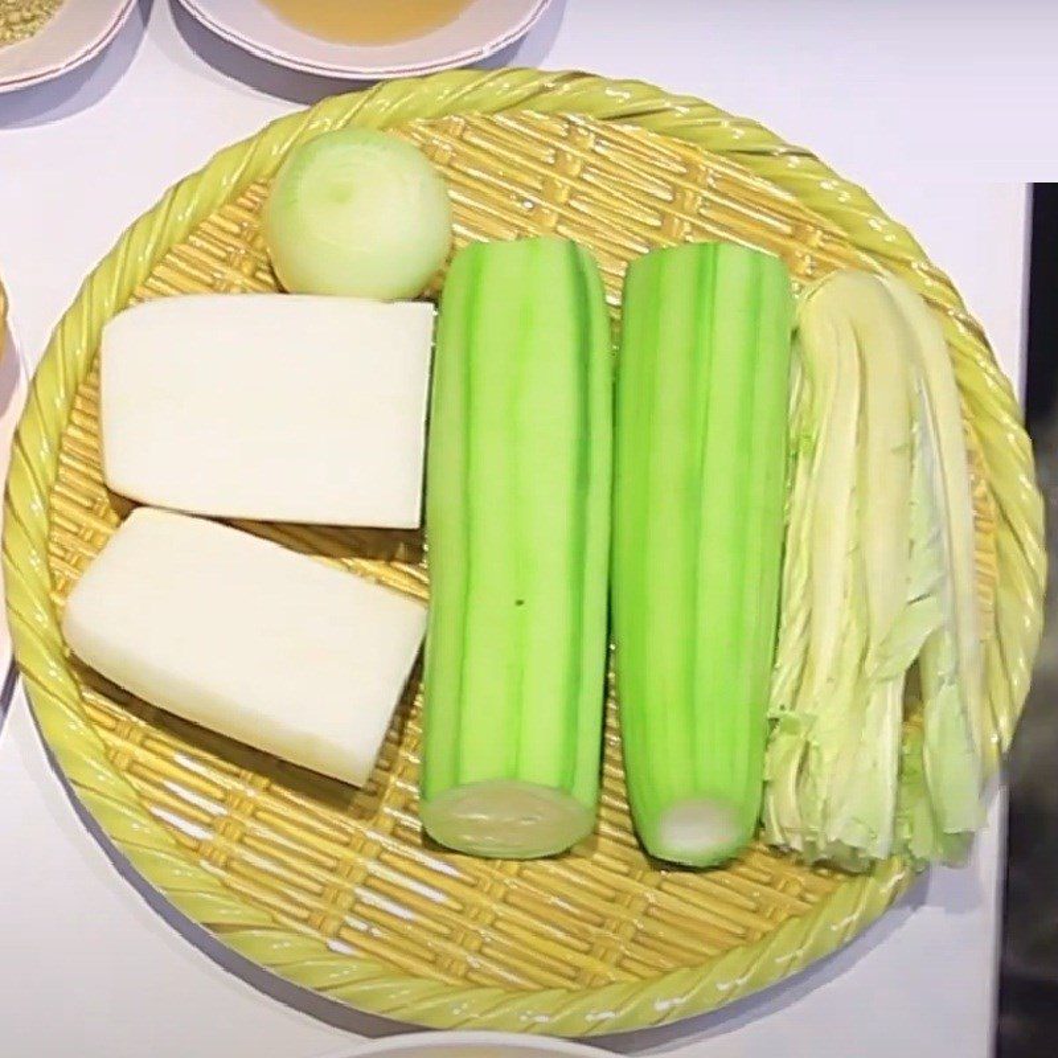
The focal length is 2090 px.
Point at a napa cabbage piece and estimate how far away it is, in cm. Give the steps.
Location: (874, 589)
Edges: (874, 277), (874, 858)
Apparent size = 858 − 277 = 581 px
Real size ≈ 23.3 cm
Distance = focal length × real size ÷ apparent size = 2090 × 23.3 ÷ 581 = 83.8 cm
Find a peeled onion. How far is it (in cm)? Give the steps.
Location: (357, 217)
Edges: (265, 214), (451, 220)
Apparent size = √((451 − 265)² + (220 − 214)²) = 186 px
Real size ≈ 7.7 cm
Distance = focal length × real size ÷ apparent size = 2090 × 7.7 ÷ 186 = 86.5 cm
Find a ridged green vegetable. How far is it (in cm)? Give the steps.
Location: (697, 540)
Edges: (692, 862), (708, 244)
Apparent size = √((708 − 692)² + (862 − 244)²) = 618 px
Real size ≈ 24.7 cm
Distance = focal length × real size ÷ apparent size = 2090 × 24.7 ÷ 618 = 83.5 cm
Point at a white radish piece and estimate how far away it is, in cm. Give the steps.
Location: (247, 638)
Edges: (83, 574), (398, 698)
Apparent size = √((398 − 83)² + (698 − 574)²) = 339 px
Real size ≈ 13.1 cm
Distance = focal length × real size ÷ apparent size = 2090 × 13.1 ÷ 339 = 80.8 cm
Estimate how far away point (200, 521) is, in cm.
82.8
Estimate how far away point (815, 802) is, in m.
0.816
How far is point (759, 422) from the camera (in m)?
0.846
